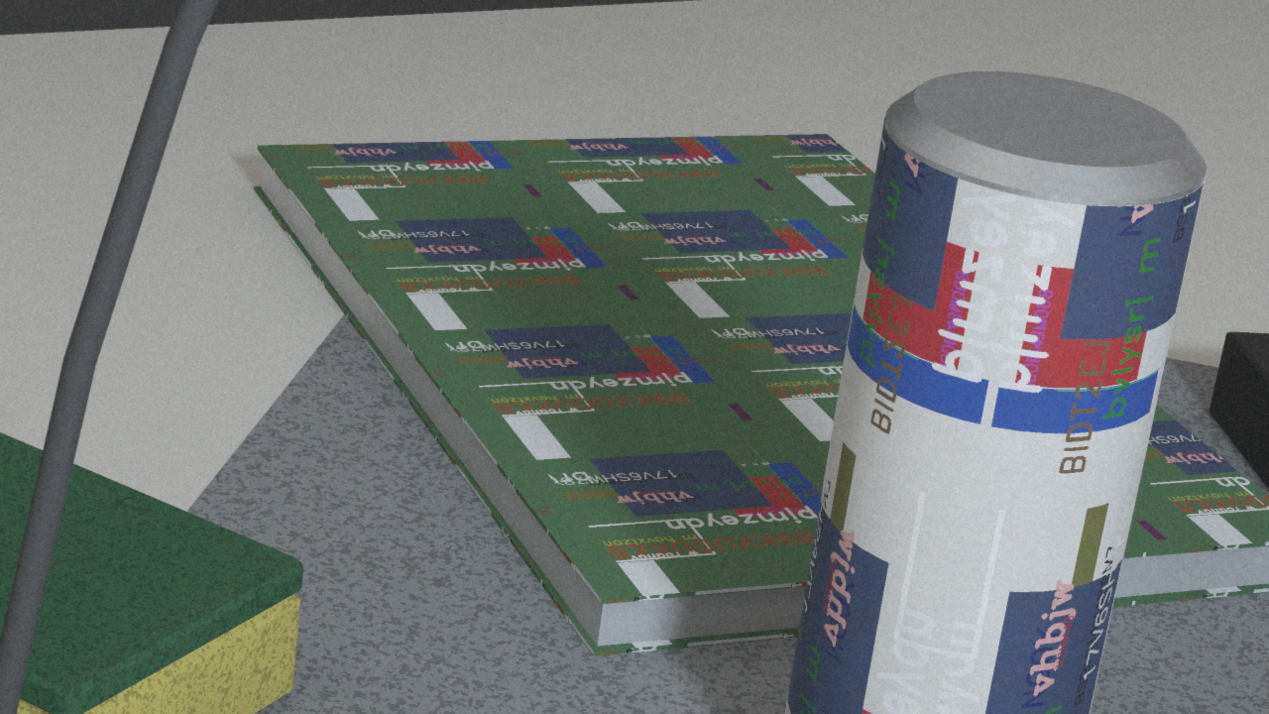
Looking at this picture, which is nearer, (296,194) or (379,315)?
(379,315)

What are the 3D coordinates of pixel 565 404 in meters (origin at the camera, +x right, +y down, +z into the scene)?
(-0.015, 0.010, 0.646)

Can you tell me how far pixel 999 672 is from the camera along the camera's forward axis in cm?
49.3

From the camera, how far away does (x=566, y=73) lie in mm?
896

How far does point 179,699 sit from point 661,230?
27.1cm

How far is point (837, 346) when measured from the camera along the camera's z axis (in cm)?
69.5

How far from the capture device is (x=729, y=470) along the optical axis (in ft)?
2.053

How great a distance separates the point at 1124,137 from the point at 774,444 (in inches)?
7.09

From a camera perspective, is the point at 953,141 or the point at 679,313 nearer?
the point at 953,141

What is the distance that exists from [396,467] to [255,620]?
0.375ft

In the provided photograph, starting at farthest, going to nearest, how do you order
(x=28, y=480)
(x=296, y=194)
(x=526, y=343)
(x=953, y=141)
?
1. (x=296, y=194)
2. (x=526, y=343)
3. (x=28, y=480)
4. (x=953, y=141)

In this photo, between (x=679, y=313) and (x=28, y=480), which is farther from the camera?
(x=679, y=313)

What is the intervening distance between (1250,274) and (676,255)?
0.579 ft

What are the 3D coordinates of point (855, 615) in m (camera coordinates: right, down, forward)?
(0.037, 0.044, 0.498)

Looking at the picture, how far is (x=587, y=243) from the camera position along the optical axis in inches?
28.95

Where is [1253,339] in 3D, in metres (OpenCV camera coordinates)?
(0.148, -0.004, 0.705)

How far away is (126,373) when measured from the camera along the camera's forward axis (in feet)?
2.175

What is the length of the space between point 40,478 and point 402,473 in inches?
13.46

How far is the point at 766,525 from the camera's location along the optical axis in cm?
60.4

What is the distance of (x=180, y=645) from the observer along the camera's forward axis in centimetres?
50.5

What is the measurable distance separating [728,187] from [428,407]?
155 mm

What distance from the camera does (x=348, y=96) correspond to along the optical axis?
2.797 feet

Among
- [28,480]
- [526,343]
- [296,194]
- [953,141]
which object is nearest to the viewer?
[953,141]
